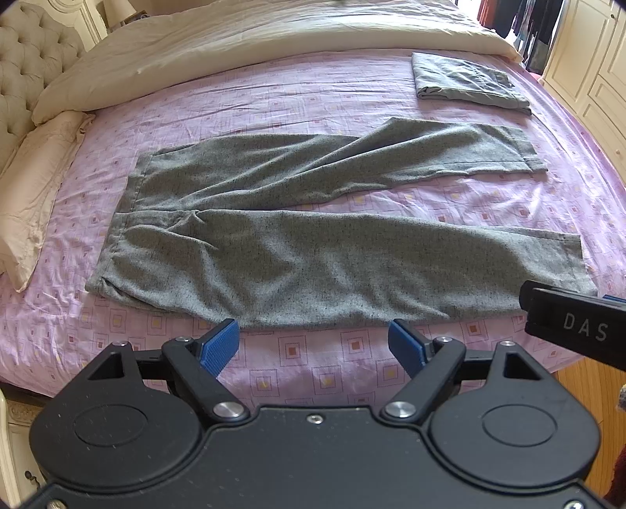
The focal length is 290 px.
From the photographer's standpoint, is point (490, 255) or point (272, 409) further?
point (490, 255)

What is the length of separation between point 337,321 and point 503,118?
0.61 metres

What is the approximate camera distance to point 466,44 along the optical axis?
692 millimetres

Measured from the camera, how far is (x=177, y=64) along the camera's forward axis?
0.68 meters

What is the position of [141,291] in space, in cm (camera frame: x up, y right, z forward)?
(-5.5, -26.2, 38.3)

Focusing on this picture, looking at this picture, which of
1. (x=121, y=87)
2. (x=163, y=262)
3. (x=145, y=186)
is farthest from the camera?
(x=121, y=87)

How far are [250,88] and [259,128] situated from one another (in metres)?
0.20

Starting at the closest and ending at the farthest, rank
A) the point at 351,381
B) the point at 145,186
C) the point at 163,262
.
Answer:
1. the point at 351,381
2. the point at 163,262
3. the point at 145,186

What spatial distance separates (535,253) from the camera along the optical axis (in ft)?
1.18

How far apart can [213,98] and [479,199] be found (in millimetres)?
657

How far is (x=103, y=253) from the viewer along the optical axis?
0.43 metres

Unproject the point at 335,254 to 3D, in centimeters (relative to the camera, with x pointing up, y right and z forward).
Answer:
(0.2, 2.8, 40.3)

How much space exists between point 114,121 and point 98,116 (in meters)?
0.16

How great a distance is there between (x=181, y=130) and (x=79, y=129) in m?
0.52

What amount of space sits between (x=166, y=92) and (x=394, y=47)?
0.72 metres

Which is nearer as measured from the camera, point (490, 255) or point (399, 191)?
point (490, 255)

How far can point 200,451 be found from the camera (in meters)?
0.05

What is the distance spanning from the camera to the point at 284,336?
0.37 m

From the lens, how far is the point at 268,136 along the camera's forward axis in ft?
1.67

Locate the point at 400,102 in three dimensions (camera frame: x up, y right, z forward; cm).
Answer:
(33.8, 18.8, 56.7)

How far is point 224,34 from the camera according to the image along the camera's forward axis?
0.76 metres

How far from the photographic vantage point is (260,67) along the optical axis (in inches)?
27.72

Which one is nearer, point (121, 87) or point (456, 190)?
point (456, 190)
